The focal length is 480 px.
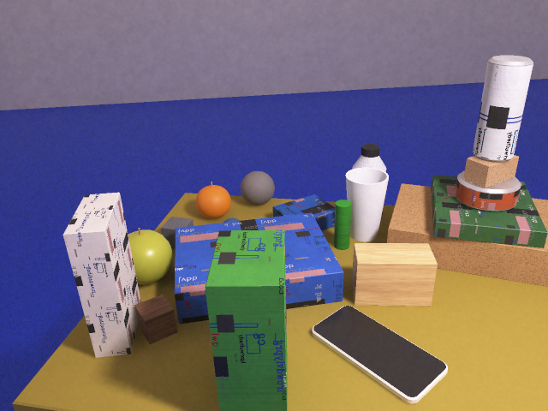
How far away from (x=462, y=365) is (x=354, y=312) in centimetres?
13.5

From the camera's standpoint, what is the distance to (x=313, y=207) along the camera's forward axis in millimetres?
806

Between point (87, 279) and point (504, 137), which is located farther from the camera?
point (504, 137)

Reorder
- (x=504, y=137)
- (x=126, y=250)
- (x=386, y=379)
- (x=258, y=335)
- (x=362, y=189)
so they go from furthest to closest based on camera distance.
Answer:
1. (x=362, y=189)
2. (x=504, y=137)
3. (x=126, y=250)
4. (x=386, y=379)
5. (x=258, y=335)

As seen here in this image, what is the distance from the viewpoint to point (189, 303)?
587mm

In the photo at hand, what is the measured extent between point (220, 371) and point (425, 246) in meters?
0.32

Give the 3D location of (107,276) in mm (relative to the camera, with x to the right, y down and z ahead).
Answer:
(-175, 74, 503)

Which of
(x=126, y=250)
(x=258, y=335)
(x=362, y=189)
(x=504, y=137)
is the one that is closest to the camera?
(x=258, y=335)

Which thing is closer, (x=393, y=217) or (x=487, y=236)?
(x=487, y=236)

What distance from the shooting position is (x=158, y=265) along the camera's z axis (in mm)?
646

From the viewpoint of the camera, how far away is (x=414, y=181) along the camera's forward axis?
2435mm

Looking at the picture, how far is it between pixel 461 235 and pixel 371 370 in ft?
0.80

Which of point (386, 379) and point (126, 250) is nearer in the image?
point (386, 379)

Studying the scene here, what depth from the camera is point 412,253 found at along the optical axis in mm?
606

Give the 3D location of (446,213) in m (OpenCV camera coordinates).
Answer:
(0.242, 0.011, 0.670)

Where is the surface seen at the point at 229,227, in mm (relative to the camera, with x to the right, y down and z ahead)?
(-66, 33, 718)

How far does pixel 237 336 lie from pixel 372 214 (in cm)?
38.2

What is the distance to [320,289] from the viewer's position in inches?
24.16

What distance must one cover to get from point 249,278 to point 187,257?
270mm

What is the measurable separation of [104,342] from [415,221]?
451 millimetres

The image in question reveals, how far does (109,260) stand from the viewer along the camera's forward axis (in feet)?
1.62

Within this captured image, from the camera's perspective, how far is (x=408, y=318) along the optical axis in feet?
1.96

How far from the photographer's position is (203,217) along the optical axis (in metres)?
0.85
